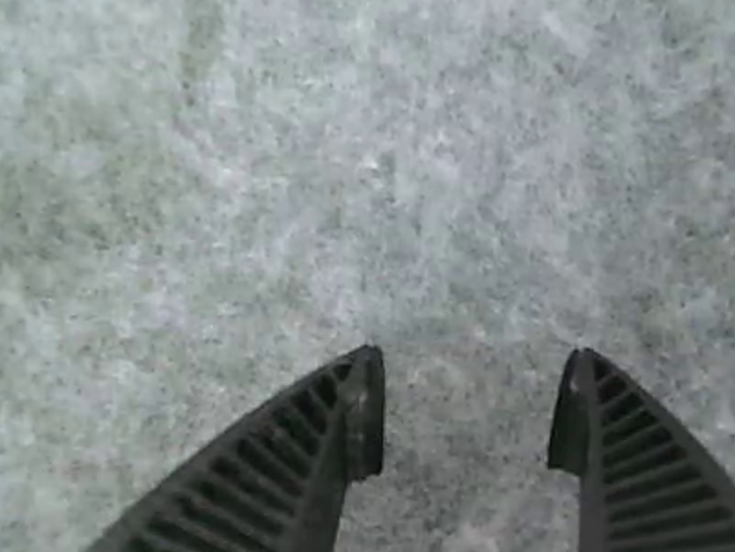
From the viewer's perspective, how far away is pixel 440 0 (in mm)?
136

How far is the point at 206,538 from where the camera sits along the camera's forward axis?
3.59 inches

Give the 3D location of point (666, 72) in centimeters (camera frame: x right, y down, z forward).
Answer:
(5.3, -3.6, 14.2)

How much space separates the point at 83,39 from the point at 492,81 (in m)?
0.06

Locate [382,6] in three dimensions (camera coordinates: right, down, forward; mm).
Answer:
(2, -44, 135)

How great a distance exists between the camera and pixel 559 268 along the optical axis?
13.9cm

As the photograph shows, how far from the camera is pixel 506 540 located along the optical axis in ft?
0.45

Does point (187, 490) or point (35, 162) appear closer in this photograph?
point (187, 490)

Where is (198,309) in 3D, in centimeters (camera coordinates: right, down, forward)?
(-2.6, 0.5, 13.1)

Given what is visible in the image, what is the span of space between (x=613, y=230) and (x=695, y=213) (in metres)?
0.02

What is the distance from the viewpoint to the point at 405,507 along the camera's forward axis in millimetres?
135

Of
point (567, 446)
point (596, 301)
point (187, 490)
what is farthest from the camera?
point (596, 301)

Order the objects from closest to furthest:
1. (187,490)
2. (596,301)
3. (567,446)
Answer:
1. (187,490)
2. (567,446)
3. (596,301)

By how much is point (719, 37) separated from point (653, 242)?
4.0cm

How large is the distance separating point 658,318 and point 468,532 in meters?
0.05

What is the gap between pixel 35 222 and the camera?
0.13 m

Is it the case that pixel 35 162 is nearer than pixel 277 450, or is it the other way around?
pixel 277 450

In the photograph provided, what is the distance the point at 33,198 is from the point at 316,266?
4.2 centimetres

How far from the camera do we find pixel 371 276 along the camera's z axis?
5.30 inches

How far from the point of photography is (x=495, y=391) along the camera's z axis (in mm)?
137

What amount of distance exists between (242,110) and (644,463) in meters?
0.08

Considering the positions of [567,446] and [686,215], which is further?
[686,215]

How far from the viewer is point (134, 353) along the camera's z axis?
0.13 m
